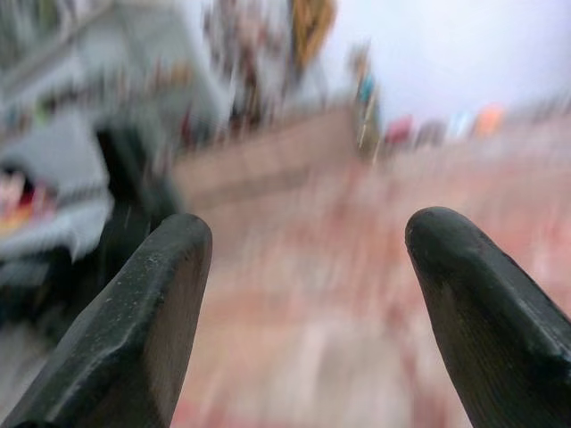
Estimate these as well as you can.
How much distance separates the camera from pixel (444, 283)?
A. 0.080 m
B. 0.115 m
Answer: A. 0.080 m
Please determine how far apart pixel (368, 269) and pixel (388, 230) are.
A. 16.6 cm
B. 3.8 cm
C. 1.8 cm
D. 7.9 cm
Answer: D. 7.9 cm
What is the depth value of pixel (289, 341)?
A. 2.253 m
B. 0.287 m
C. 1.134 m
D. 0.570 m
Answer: B. 0.287 m
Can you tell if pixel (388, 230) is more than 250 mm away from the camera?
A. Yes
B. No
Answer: A. Yes
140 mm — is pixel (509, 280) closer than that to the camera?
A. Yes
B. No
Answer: A. Yes
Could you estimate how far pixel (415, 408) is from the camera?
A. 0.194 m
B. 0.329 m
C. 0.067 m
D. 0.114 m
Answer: A. 0.194 m
